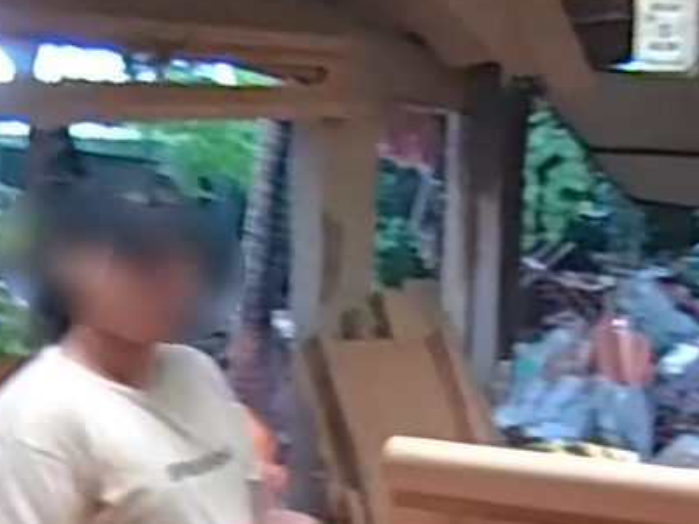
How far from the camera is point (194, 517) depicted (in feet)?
5.074

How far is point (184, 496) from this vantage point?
156.1 centimetres

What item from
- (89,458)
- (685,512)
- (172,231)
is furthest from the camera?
(172,231)

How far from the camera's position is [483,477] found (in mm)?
730

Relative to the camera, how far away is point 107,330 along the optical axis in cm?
164.9

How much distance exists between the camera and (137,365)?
164.8 cm

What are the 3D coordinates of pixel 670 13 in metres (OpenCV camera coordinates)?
(0.329, -0.256, 1.195)

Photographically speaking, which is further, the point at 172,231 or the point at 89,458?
the point at 172,231

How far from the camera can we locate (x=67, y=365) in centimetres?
160.1

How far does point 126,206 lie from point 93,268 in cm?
10.0

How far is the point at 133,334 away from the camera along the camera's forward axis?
1665mm

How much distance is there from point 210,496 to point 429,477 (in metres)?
0.912

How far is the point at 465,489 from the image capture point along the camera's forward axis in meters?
0.729

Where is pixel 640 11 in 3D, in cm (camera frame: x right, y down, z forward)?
(30.0, -25.9, 120.3)

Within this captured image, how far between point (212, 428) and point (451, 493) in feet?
3.322

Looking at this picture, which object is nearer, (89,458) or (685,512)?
(685,512)

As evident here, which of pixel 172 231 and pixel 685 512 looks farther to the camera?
pixel 172 231

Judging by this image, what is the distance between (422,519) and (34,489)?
2.744 ft

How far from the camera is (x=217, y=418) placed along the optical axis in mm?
1729

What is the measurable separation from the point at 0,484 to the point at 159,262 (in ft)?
1.240

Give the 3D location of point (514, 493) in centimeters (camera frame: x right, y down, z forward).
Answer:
(10.2, 14.3, 72.6)

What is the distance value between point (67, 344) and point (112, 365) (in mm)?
64

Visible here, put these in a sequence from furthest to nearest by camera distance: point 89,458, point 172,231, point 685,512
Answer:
point 172,231
point 89,458
point 685,512
